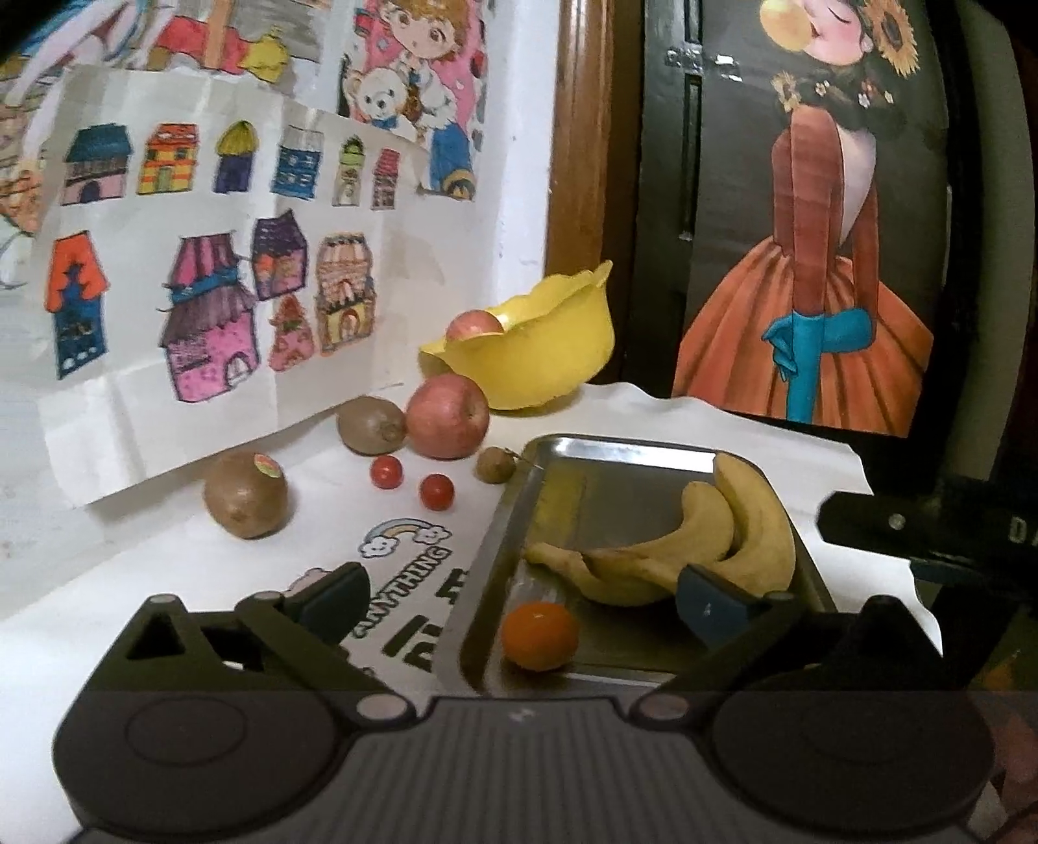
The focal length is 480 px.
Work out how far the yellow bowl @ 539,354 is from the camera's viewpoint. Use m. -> I'd estimate 0.443m.
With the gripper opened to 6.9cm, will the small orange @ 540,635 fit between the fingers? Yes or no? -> Yes.
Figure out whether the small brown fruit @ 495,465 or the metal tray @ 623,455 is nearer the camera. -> The small brown fruit is closer.
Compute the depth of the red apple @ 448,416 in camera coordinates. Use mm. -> Roughly 373mm.
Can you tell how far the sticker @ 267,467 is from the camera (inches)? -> It's 10.6in away.
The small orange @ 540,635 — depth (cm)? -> 19.4cm.
